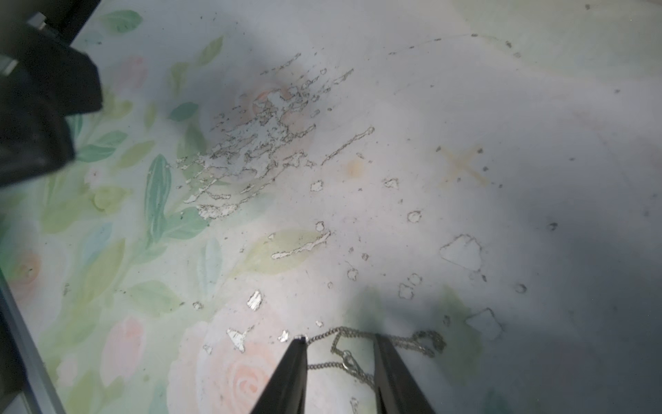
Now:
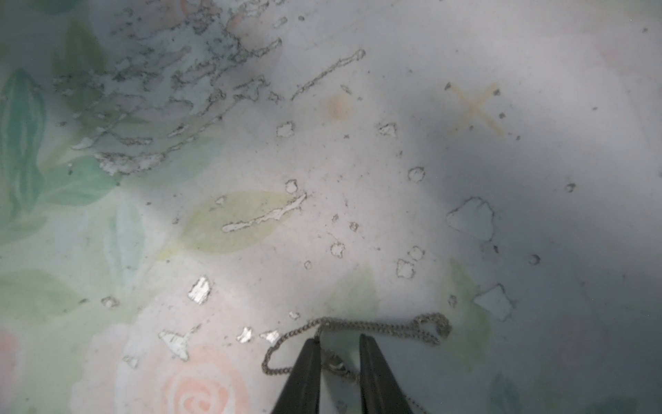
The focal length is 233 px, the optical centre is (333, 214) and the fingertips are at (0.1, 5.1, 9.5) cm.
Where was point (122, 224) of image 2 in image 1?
[209, 252]
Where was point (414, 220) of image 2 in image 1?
[412, 252]
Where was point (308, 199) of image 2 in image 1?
[331, 236]
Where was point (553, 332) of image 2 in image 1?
[542, 355]
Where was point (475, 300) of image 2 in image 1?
[467, 321]
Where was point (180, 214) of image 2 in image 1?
[245, 245]
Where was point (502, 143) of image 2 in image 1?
[486, 190]
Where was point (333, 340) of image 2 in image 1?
[348, 344]
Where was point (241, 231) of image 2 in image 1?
[284, 258]
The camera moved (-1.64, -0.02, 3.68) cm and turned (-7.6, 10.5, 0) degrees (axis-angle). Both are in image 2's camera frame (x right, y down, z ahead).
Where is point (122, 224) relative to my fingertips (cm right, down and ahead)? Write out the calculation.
In image 1: (209, 252)
Lens distortion: small
Without the rotation = (209, 252) rotated by (7.6, -10.5, 0) degrees = (150, 223)
Parallax in x = 150 - 122 = 28 px
Pixels from centre = 150 - 333 = -183 px
Depth = (focal length * move right - pixels from centre * move ahead) / parallax = (233 * (-1.64) - (-183) * 3.68) / 28 = (-382.12 - (-673.44)) / 28 = 291.32 / 28 = 10.4 cm
Right of the camera = (x - centre x) * depth / focal length = (122 - 333) * 10.4 / 233 = -9.4 cm
Down from the camera = (y - centre y) * depth / focal length = (224 - 214) * 10.4 / 233 = 0.4 cm
From the fingertips = (right, down, depth) - fingertips = (-9.4, 0.4, 10.4) - (0.1, 5.1, 9.5) = (-9.5, -4.7, 0.9) cm
Would the fingertips close on that exact spot? no
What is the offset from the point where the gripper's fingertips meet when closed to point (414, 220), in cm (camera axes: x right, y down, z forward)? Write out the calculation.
In image 1: (412, 252)
Lens distortion: small
Without the rotation = (412, 252) rotated by (7.6, -10.5, 0) degrees = (366, 220)
Parallax in x = 366 - 414 = -48 px
Pixels from centre = 366 - 333 = 33 px
Depth = (focal length * move right - pixels from centre * move ahead) / parallax = (233 * (-1.64) - 33 * 3.68) / (-48) = (-382.12 - 121.44) / (-48) = -503.56 / (-48) = 10.5 cm
Right of the camera = (x - centre x) * depth / focal length = (414 - 333) * 10.5 / 233 = 3.7 cm
Down from the camera = (y - centre y) * depth / focal length = (220 - 214) * 10.5 / 233 = 0.3 cm
From the fingertips = (right, down, depth) - fingertips = (3.7, 0.3, 10.5) - (0.1, 5.1, 9.5) = (3.6, -4.8, 1.0) cm
Would the fingertips close on that exact spot? no
